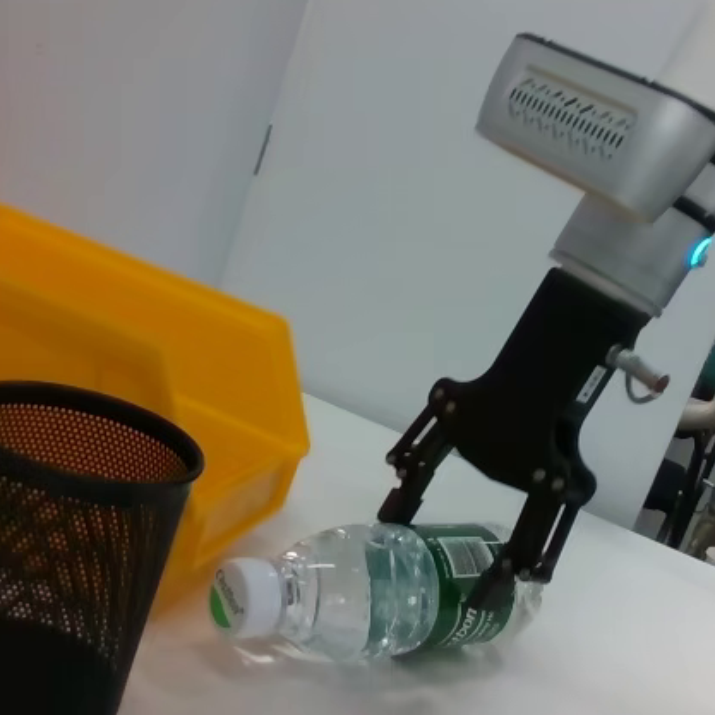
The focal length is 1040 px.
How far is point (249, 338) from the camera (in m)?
0.548
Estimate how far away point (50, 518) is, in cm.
31.9
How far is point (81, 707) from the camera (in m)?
0.349
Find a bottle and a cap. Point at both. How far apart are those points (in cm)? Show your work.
Bottle: pixel (376, 590), depth ~ 45.7 cm
Cap: pixel (247, 595), depth ~ 42.3 cm
Difference across the image ~ 5.3 cm
Depth difference = 45.7 - 42.3 = 3.4 cm
Straight-line distance = sqrt(difference across the image**2 + depth difference**2) = sqrt(5.3**2 + 3.4**2) = 6.3 cm
